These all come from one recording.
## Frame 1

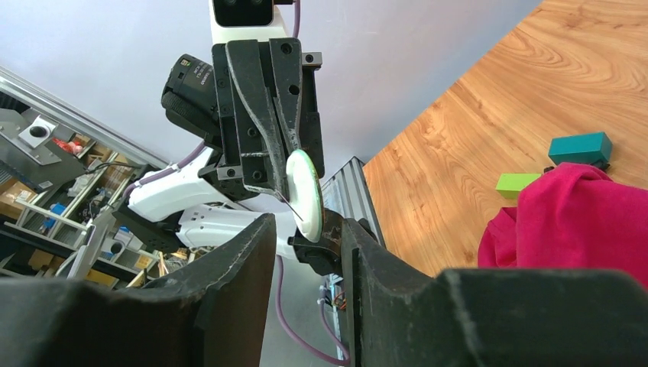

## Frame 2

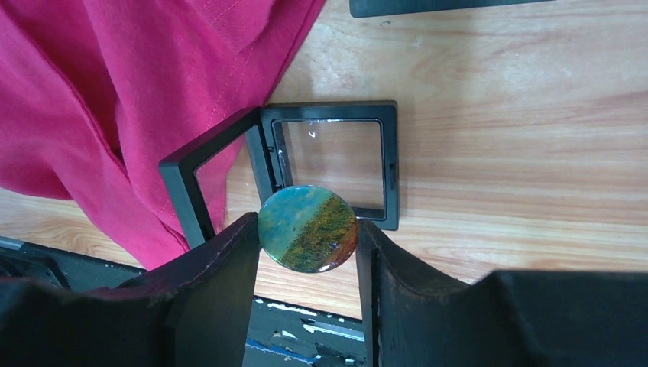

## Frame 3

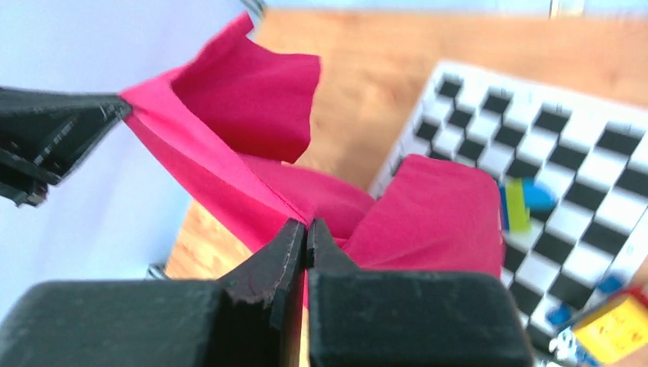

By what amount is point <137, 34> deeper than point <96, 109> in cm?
40.0 centimetres

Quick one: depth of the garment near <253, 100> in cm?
31.7 centimetres

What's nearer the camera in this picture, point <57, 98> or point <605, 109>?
point <57, 98>

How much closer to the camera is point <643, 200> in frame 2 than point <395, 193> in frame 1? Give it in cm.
46.9 centimetres

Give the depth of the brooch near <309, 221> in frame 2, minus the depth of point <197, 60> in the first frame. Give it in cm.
-16.8 centimetres

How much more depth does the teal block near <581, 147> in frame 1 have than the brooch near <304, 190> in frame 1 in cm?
21.0 centimetres

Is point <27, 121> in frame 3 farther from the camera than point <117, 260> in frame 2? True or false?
false

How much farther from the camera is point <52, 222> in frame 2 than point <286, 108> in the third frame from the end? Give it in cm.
12.3 centimetres

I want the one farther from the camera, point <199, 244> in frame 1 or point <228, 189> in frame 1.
point <199, 244> in frame 1

